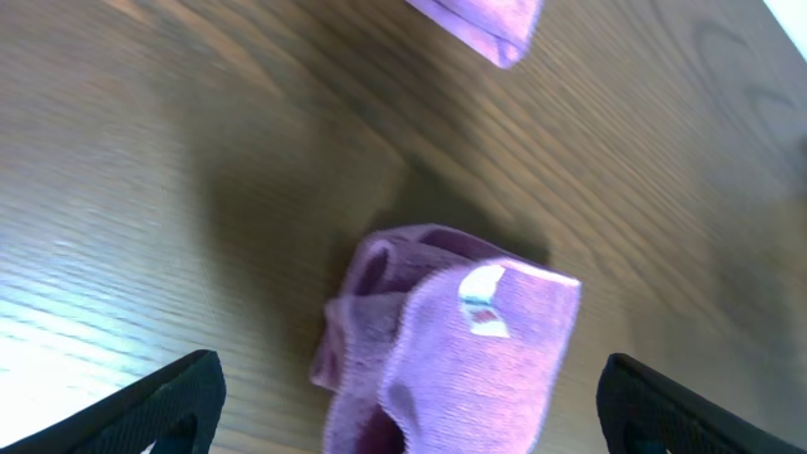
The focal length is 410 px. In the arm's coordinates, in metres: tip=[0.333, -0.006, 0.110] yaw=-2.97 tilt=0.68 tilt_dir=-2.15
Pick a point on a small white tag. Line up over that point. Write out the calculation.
Small white tag: pixel (477, 285)
Going straight down, the gripper lands at: (285, 299)
Error right in the picture ≈ 0.076 m
Error up in the picture ≈ 0.009 m
Picture right, in the arm's axes = (cos(yaw), sin(yaw)) = (cos(-2.97), sin(-2.97)) = (-0.985, -0.171)
Picture up, in the arm's axes = (-sin(yaw), cos(yaw)) = (0.171, -0.985)
Move = error right × picture right + error up × picture up = 0.076 × (-0.985, -0.171) + 0.009 × (0.171, -0.985) = (-0.073, -0.022) m
Goal = tip + move = (0.333, -0.006) + (-0.073, -0.022) = (0.260, -0.028) m
Length of the move = √((-0.073)² + (-0.022)²) = 0.076 m
Lined up before moving (within 0.02 m)? 0.076 ≥ 0.02, so no
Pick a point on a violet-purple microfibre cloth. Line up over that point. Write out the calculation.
Violet-purple microfibre cloth: pixel (449, 315)
Going straight down, the gripper lands at: (285, 299)
Error right in the picture ≈ 0.060 m
Error up in the picture ≈ -0.003 m
Picture right, in the arm's axes = (cos(yaw), sin(yaw)) = (cos(-2.97), sin(-2.97)) = (-0.985, -0.171)
Picture up, in the arm's axes = (-sin(yaw), cos(yaw)) = (0.171, -0.985)
Move = error right × picture right + error up × picture up = 0.060 × (-0.985, -0.171) + (-0.003) × (0.171, -0.985) = (-0.060, -0.007) m
Goal = tip + move = (0.333, -0.006) + (-0.060, -0.007) = (0.273, -0.013) m
Length of the move = √((-0.060)² + (-0.007)²) = 0.060 m
Lined up before moving (within 0.02 m)? 0.060 ≥ 0.02, so no
